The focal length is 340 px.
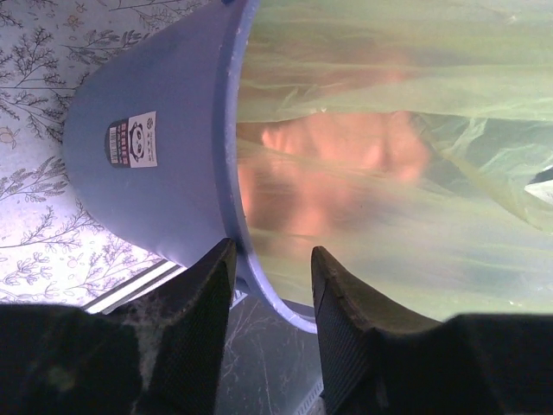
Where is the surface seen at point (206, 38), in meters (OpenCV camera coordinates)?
(-0.030, -0.074, 0.141)

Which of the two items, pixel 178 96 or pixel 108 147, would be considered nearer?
pixel 178 96

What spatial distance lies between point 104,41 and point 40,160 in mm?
143

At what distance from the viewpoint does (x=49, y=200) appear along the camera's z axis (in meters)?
0.324

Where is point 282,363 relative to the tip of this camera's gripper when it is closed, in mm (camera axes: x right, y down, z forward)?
(13, 276, 496)

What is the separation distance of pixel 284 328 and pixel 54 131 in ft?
1.624

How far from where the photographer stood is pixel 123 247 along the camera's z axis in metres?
0.387

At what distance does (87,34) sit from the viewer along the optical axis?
339mm

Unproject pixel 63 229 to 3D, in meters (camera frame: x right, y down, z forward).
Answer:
(-0.215, 0.017, 0.335)

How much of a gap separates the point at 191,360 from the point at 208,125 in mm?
90

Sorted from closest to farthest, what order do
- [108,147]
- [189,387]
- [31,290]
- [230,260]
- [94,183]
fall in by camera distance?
[189,387]
[230,260]
[108,147]
[94,183]
[31,290]

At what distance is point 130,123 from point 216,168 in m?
0.093

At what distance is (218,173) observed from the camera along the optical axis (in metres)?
0.134

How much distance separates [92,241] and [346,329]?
35.4 centimetres

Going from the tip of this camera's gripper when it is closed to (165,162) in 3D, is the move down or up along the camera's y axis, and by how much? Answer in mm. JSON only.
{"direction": "up", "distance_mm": 41}

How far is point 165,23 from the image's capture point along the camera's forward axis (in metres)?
0.402

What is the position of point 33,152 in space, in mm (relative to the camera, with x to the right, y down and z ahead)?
(-229, -57, 311)

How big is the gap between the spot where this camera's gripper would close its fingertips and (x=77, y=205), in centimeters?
28.2

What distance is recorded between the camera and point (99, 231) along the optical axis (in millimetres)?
362

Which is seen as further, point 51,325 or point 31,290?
point 31,290

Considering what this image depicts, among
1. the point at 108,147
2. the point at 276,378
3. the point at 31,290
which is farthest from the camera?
the point at 276,378

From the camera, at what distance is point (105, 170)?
238 millimetres

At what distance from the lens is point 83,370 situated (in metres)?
0.038

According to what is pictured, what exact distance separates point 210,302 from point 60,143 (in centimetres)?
31.8

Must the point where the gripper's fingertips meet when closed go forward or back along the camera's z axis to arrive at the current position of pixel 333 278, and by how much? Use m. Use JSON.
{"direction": "back", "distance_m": 0.049}

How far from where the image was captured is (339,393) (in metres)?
0.078

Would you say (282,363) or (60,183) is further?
(282,363)
